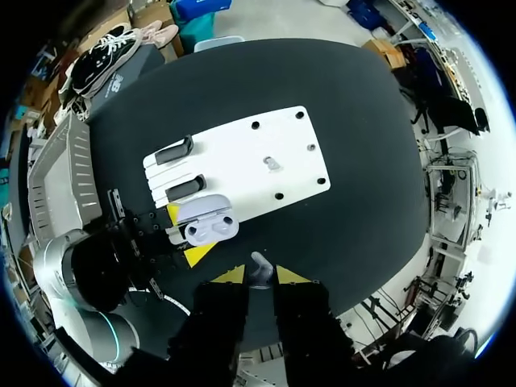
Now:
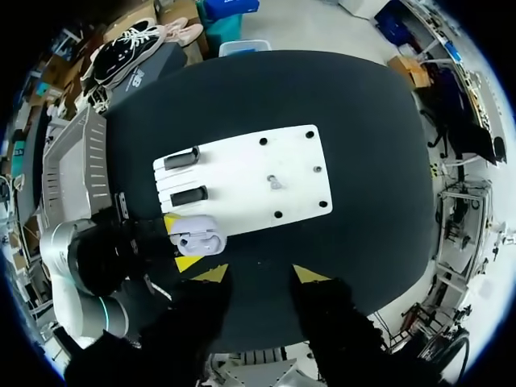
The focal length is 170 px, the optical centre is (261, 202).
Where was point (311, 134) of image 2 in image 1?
[301, 114]
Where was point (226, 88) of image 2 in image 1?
[211, 78]
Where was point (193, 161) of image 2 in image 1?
[186, 152]
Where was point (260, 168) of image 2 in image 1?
[255, 151]
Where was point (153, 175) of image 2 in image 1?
[144, 173]
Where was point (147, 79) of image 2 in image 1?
[128, 81]
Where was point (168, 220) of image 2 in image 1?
[172, 209]
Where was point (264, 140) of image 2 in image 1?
[256, 124]
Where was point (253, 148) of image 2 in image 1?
[245, 133]
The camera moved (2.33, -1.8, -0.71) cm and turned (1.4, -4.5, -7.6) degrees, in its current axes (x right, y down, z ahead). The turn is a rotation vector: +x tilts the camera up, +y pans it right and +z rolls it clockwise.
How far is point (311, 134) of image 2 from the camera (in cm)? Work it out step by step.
In image 1: (301, 114)
Lens distortion: too large to triangulate
Depth ≈ 26.0 cm
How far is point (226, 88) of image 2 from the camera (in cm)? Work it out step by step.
In image 1: (211, 78)
Lens distortion: too large to triangulate
Depth ≈ 25.6 cm
